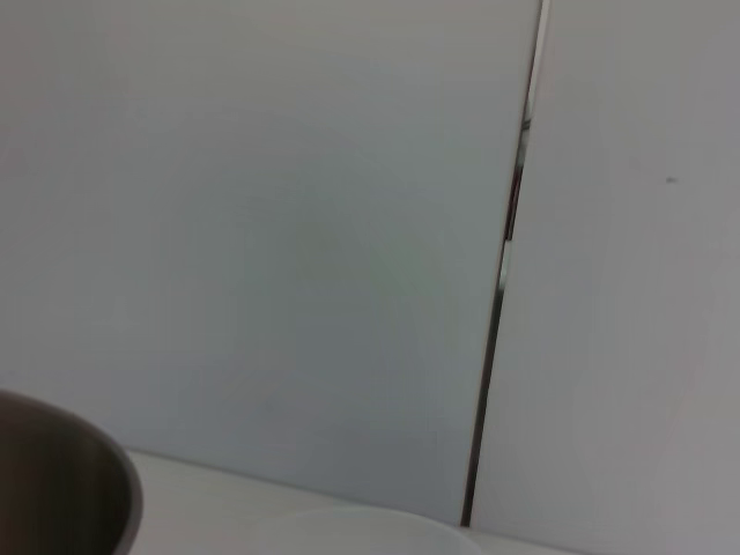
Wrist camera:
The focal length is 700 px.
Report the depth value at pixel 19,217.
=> approx. 0.459 meters
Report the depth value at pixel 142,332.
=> approx. 0.445 meters
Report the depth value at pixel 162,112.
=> approx. 0.423 meters
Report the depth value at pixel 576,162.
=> approx. 0.365 meters
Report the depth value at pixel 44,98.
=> approx. 0.444 meters
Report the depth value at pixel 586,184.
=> approx. 0.365 meters
